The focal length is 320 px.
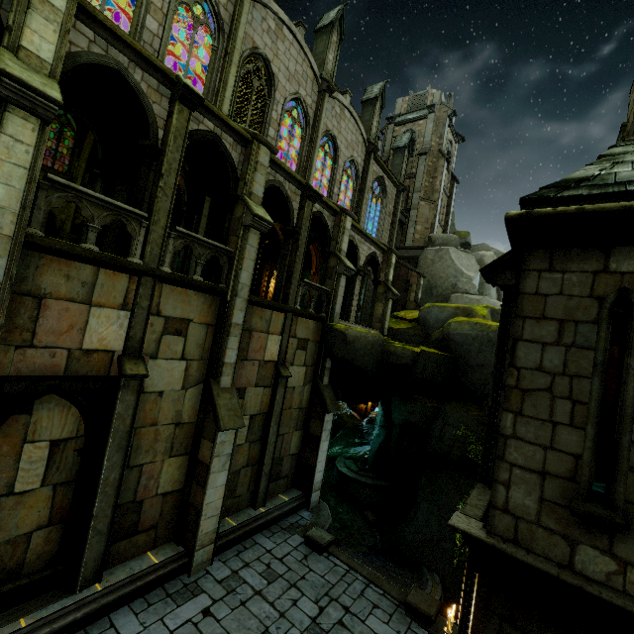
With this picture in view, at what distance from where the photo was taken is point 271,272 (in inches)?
1406

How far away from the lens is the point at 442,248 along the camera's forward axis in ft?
87.8

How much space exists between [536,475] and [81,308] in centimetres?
928

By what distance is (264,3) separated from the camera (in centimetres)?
1454

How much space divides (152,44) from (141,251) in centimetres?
822

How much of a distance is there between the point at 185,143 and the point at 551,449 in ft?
35.0

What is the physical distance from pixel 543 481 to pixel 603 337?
1.88 m

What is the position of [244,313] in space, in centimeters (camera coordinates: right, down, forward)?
(-249, -12, 1084)

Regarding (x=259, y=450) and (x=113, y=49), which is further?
(x=259, y=450)

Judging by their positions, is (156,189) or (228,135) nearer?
(156,189)

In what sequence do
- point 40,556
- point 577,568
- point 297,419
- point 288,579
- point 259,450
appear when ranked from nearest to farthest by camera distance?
point 577,568 → point 40,556 → point 288,579 → point 259,450 → point 297,419

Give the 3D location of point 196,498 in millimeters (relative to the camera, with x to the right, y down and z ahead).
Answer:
(-3749, 5663, 9875)

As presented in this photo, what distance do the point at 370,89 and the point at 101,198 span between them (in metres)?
23.5

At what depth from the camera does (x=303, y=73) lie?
1716 cm

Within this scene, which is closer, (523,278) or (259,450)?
(523,278)

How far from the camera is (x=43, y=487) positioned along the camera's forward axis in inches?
286

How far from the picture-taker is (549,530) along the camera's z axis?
376cm

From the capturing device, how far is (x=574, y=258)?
4.01 meters

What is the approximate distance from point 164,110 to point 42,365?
7367 mm

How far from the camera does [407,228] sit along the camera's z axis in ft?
97.7

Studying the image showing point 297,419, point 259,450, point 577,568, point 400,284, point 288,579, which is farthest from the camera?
point 400,284

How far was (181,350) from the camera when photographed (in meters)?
9.68

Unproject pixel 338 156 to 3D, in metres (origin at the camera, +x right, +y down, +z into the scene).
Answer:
(1.37, -10.38, 20.44)
